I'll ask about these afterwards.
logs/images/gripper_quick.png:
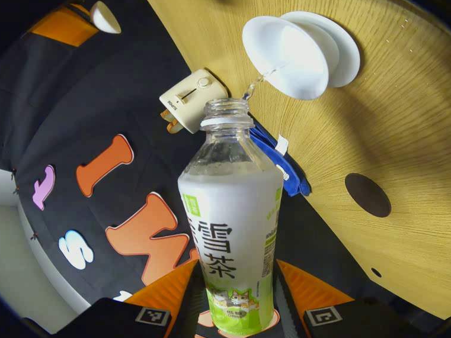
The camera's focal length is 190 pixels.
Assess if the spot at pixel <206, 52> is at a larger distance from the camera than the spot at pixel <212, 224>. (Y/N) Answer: Y.
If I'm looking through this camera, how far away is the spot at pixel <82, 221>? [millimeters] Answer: 603mm.
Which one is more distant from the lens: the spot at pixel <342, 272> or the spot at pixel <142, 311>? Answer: The spot at pixel <342, 272>.
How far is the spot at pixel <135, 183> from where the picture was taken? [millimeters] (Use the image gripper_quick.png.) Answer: 596mm.
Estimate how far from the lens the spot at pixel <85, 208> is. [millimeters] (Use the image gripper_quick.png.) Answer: 605mm.
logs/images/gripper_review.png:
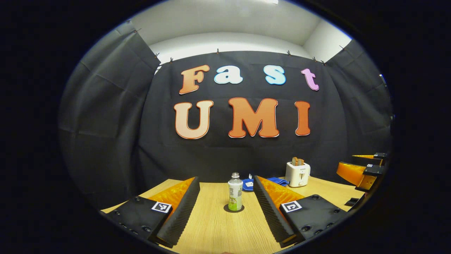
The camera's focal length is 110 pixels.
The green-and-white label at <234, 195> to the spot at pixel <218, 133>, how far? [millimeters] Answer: 460mm.
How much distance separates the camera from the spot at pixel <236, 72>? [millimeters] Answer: 825mm.
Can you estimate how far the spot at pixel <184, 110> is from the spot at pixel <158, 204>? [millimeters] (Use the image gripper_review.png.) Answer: 794mm.
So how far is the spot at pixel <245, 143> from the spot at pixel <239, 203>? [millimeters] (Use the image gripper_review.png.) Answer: 433mm.
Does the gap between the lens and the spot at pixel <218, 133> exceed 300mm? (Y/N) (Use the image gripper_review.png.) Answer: Y.
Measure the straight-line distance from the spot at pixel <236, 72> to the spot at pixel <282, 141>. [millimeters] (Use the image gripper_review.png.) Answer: 711mm.
